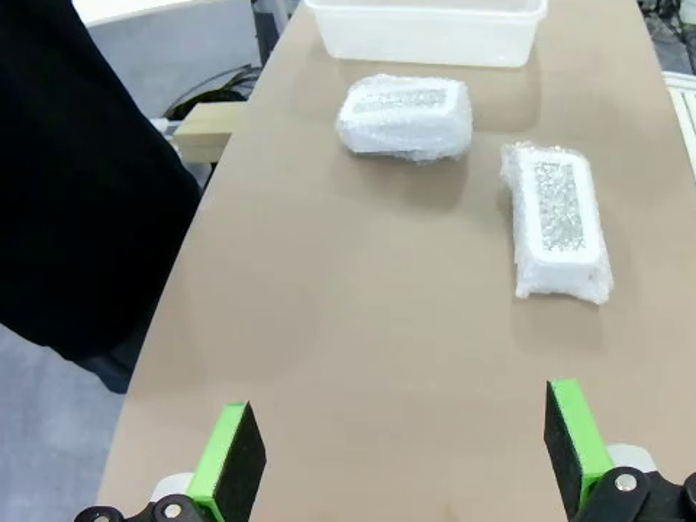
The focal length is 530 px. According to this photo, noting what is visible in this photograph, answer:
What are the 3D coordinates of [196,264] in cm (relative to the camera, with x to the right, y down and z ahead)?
(-17.0, 0.4, 57.5)

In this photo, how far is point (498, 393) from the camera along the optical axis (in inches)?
17.64

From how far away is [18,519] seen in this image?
132.1cm

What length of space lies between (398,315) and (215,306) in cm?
19.1

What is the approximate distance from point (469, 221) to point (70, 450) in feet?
4.86

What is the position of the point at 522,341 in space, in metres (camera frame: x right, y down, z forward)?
(0.162, 0.076, 0.470)

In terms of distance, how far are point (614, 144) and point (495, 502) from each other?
44.6 cm

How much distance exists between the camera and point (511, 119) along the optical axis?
0.63m

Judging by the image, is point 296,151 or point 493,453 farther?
point 296,151

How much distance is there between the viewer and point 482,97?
2.155ft

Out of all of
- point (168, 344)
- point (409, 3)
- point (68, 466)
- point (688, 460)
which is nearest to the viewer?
point (688, 460)

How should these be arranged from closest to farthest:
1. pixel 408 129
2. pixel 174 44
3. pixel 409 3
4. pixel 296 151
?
pixel 408 129
pixel 296 151
pixel 409 3
pixel 174 44

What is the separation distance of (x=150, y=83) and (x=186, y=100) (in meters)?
0.35

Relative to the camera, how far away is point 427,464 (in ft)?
1.39

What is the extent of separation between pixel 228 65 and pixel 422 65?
6.095 ft

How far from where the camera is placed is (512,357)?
0.46 m

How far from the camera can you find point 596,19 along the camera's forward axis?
0.73m

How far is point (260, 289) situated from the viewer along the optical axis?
54.5 cm

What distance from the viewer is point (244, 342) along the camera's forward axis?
0.51 metres

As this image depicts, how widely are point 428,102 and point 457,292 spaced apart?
0.705 ft

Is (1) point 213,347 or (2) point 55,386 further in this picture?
(2) point 55,386

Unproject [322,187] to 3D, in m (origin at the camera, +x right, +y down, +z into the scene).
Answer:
(-0.030, -0.085, 0.608)

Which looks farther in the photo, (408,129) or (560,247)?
(408,129)
